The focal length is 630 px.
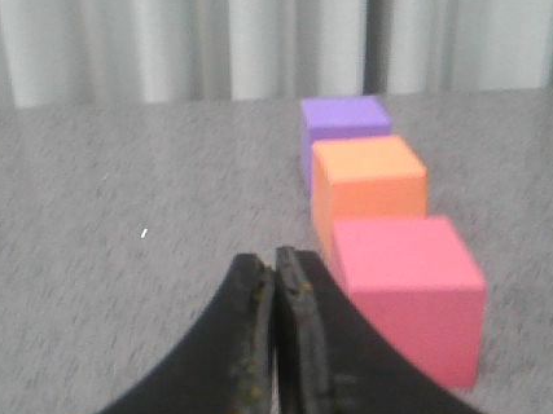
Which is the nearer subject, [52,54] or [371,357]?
[371,357]

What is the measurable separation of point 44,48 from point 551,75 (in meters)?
0.566

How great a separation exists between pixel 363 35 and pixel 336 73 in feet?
0.166

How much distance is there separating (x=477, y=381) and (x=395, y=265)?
7.3 centimetres

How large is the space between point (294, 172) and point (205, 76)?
9.71 inches

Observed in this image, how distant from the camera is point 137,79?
690 mm

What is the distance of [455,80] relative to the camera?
0.744 metres

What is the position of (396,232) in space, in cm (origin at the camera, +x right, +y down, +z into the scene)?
(6.1, 1.2, 32.2)

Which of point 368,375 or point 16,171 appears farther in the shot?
point 16,171

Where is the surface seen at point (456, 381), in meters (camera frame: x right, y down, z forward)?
(0.085, 0.081, 0.310)

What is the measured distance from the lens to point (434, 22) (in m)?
0.692

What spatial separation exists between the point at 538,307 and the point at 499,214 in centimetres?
10.6

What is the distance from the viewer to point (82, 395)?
31.3cm

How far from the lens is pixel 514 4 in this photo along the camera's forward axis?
681 millimetres

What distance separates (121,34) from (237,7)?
132 millimetres

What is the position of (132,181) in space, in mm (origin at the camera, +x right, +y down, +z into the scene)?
(-116, -20, 513)

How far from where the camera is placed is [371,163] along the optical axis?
15.52 inches

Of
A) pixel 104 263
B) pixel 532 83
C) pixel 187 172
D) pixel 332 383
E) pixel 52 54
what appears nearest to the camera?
pixel 332 383

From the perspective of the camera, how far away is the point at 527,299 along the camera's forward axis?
37.3cm

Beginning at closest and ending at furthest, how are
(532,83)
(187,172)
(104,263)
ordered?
(104,263) < (187,172) < (532,83)

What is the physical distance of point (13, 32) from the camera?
63.5cm

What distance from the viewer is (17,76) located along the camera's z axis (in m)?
0.656
